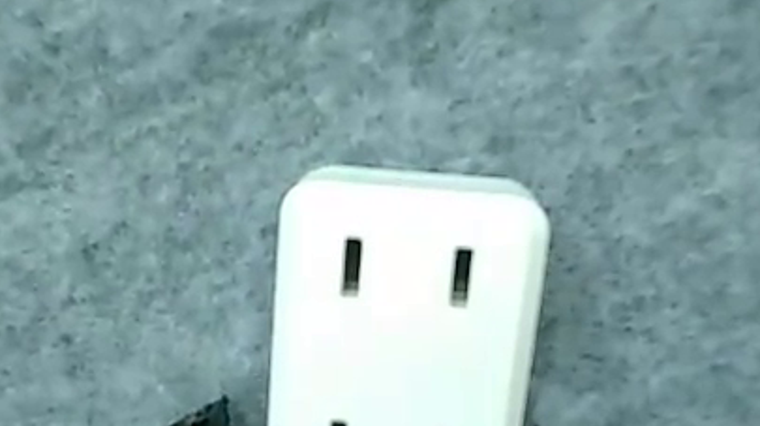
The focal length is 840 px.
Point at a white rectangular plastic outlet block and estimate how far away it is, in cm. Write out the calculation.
Pixel: (408, 269)
Edges: (271, 378), (526, 397)
Apparent size = sqrt((526 - 271)^2 + (397 - 378)^2) = 256 px
Actual size: about 3.1 cm
Distance = focal length * actual size / apparent size = 840 * 3.1 / 256 = 10.2 cm
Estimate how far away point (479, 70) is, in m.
0.10
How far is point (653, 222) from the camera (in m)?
0.11
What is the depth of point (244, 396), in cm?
12.0
